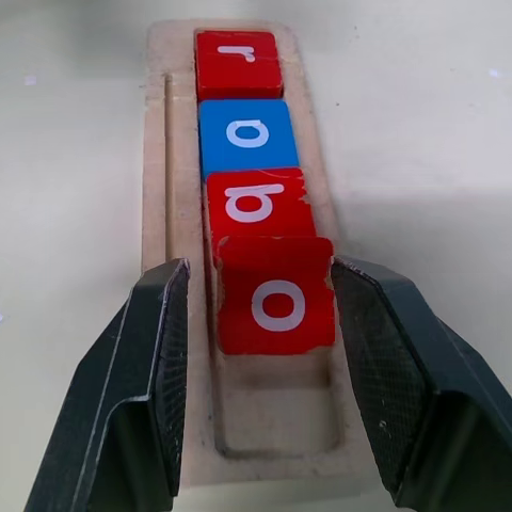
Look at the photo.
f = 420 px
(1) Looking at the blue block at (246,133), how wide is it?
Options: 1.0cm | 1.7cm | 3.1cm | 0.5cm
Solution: 3.1cm
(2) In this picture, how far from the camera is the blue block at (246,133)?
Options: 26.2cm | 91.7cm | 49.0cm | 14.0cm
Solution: 14.0cm
